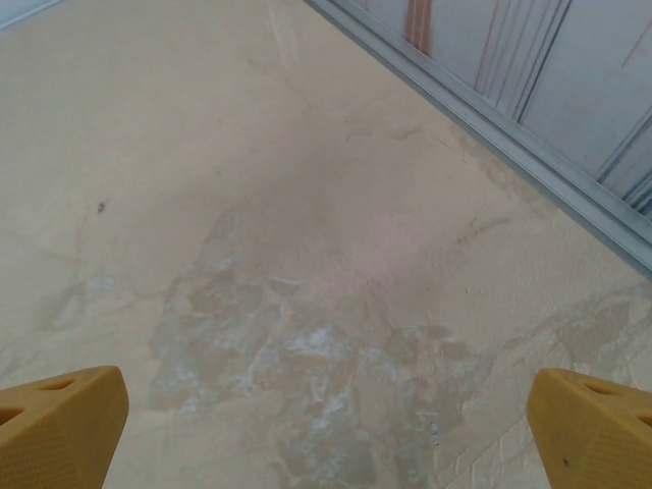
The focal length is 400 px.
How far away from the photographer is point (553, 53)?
24.2cm

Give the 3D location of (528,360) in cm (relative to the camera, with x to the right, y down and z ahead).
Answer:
(9.8, 5.7, 19.1)

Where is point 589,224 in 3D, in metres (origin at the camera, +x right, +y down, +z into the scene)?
(0.148, -0.010, 0.221)

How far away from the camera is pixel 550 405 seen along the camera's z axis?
0.280ft

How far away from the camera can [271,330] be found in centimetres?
21.1

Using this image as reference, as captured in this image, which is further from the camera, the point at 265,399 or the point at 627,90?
the point at 627,90

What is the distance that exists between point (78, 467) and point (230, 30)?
33.5 cm

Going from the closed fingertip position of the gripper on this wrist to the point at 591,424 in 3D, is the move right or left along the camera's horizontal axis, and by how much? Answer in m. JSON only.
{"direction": "right", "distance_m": 0.048}

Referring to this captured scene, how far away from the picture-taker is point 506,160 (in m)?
0.250

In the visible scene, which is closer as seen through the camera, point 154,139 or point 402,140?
point 402,140

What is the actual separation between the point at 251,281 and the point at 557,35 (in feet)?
0.754

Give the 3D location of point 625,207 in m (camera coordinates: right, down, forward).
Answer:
(0.170, -0.020, 0.224)

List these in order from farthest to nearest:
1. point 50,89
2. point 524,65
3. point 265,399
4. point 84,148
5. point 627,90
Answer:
point 50,89
point 84,148
point 524,65
point 627,90
point 265,399

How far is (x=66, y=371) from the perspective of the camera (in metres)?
0.213

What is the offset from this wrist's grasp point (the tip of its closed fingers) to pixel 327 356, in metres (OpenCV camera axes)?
(0.001, 0.024, 0.108)

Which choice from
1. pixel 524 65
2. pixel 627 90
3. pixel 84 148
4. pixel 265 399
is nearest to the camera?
pixel 265 399

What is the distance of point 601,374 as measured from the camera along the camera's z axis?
0.605 feet

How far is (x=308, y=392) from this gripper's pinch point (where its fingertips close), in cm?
10.9

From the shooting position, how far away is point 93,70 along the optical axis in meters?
0.326

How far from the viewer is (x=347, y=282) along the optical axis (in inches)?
8.61

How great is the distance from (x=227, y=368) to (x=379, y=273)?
0.094 metres

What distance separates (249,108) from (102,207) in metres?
0.120

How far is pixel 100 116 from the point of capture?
0.984 ft

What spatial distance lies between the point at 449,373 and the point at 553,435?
0.111 metres

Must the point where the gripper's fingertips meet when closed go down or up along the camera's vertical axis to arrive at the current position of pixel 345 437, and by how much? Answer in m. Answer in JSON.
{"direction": "down", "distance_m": 0.056}

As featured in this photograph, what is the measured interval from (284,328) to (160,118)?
0.186 meters

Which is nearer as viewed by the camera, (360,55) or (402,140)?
(402,140)
